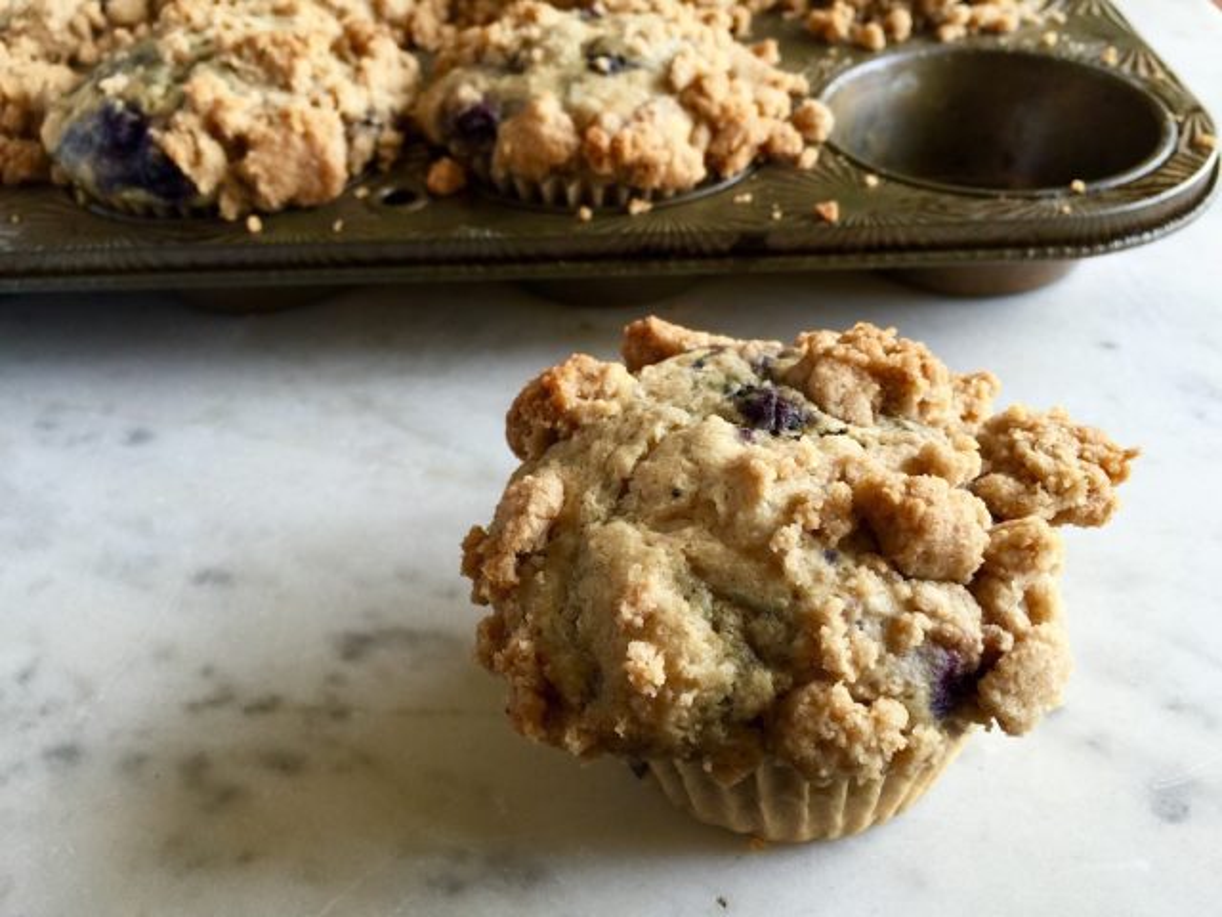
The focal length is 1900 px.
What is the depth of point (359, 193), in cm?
35.7
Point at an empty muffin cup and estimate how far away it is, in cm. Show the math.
Position in the image: (999, 121)
Edges: (823, 98), (1175, 136)
Size in the image = √((1175 - 823)² + (136 - 98)²) = 354 px
Actual size ≈ 7.4 cm
Depth = focal length × actual size / size in the image = 1900 × 7.4 / 354 = 39.7 cm
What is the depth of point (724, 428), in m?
0.262
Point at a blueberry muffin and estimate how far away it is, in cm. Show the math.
Position in the image: (783, 566)
Edges: (474, 577), (1110, 514)
Size in the image = √((1110 - 474)² + (577 - 514)²) = 639 px
Actual size ≈ 8.4 cm
Depth = focal length × actual size / size in the image = 1900 × 8.4 / 639 = 25.0 cm
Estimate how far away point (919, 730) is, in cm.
24.1
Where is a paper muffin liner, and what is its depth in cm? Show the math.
Position in the image: (797, 799)
Edges: (671, 799), (934, 780)
Size in the image = √((934 - 671)² + (799 - 780)²) = 264 px
Actual size ≈ 3.6 cm
Depth = focal length × actual size / size in the image = 1900 × 3.6 / 264 = 25.9 cm
